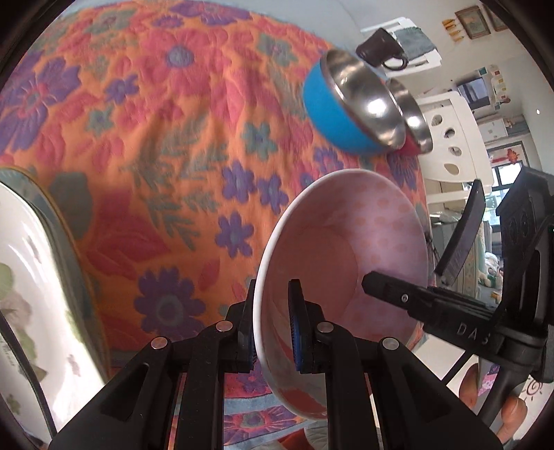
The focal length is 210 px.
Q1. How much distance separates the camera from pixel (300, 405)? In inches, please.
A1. Roughly 2.8 inches

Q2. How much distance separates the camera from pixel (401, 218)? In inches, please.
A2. Roughly 5.4 inches

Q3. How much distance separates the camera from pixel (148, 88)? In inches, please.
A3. Roughly 4.8 inches

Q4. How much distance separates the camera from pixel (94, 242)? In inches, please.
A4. Roughly 4.0 inches

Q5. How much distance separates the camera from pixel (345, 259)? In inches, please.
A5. Roughly 6.7 inches

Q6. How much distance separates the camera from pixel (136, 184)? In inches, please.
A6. Roughly 4.7 inches

